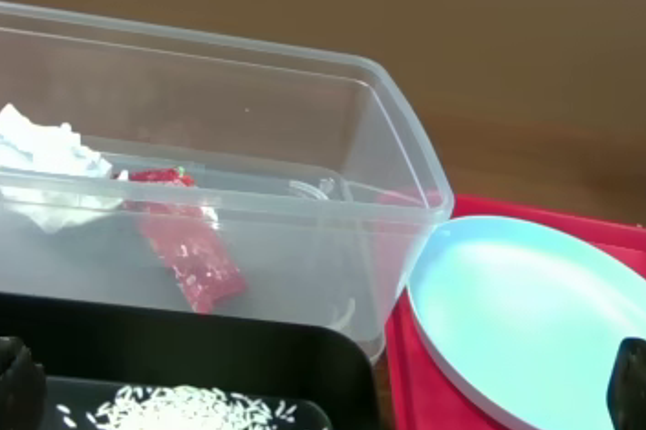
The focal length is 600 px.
In the photo, does the red sachet appear to the left of the hand?
yep
How much farther forward along the gripper's pointing direction is the red sachet than the fingertips? Use a full sentence.
Ignoring sideways offset, the red sachet is ahead of the fingertips along the approach axis by 14.3 centimeters.
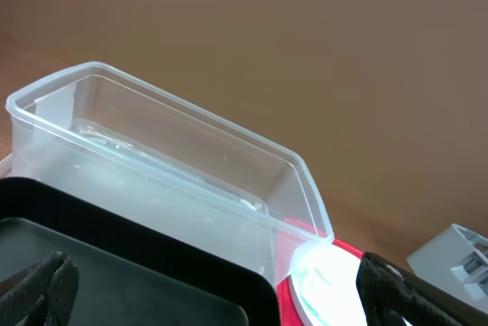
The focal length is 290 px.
In the photo, does the black tray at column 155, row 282 appear to the left of the hand?
yep
How much farther forward along the gripper's pointing direction is the black tray than the fingertips? Use a full sentence.
Ignoring sideways offset, the black tray is ahead of the fingertips along the approach axis by 12.6 centimeters.
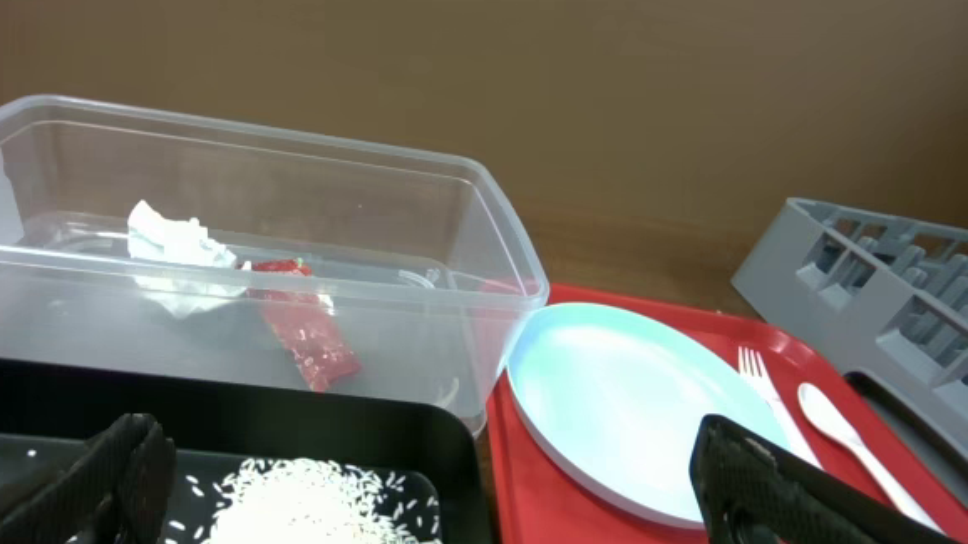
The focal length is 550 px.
In the photo, does the white plastic fork appear to the left of the hand?
nope
How much farther forward along the gripper's pointing direction is the red sachet than the fingertips? Use a full sentence.
Ignoring sideways offset, the red sachet is ahead of the fingertips along the approach axis by 14.4 centimeters.
